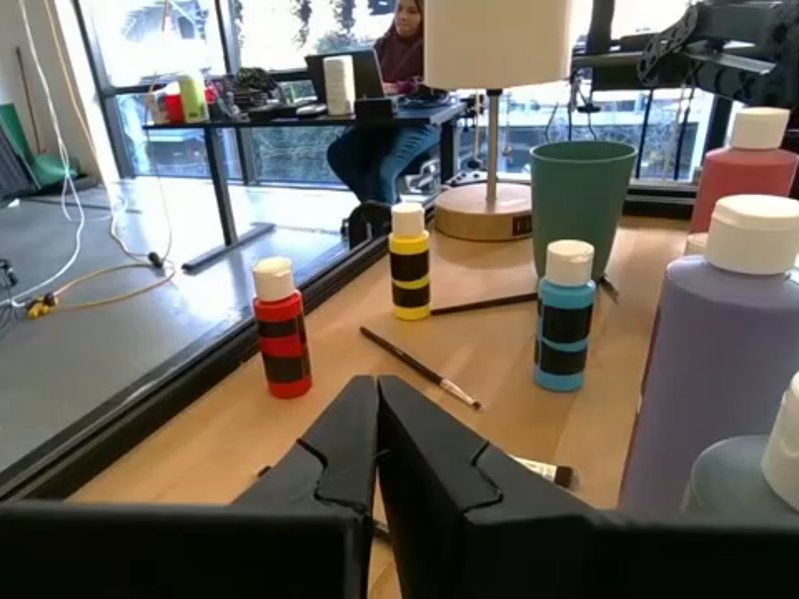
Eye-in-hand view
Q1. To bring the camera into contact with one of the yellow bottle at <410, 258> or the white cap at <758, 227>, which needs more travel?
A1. The yellow bottle

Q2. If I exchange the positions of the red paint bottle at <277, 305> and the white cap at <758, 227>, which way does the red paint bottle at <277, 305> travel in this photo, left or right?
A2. Right

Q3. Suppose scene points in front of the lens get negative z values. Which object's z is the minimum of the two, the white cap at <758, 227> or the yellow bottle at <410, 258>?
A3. The yellow bottle

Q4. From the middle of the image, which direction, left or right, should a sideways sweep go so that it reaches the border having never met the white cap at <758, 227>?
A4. Left

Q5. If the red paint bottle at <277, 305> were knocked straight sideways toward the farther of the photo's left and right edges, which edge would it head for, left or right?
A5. Right

